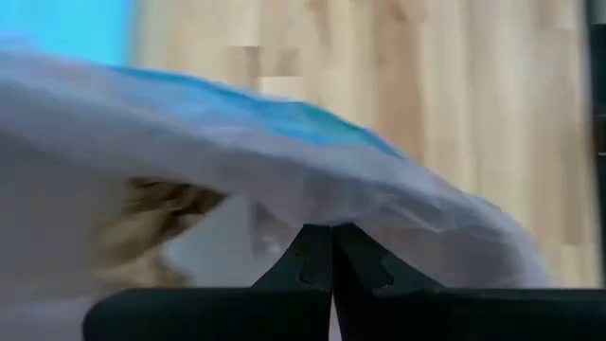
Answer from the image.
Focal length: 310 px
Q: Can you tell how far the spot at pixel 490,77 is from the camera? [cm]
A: around 33.6 centimeters
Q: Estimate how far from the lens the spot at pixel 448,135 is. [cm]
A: around 32.9 centimeters
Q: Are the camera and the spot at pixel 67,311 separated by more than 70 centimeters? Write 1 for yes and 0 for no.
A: 0
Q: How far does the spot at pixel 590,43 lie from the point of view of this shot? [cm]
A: around 34.7 centimeters
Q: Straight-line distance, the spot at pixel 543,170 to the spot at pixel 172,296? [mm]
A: around 412 millimeters
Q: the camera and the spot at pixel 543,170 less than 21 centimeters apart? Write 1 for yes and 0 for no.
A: 0
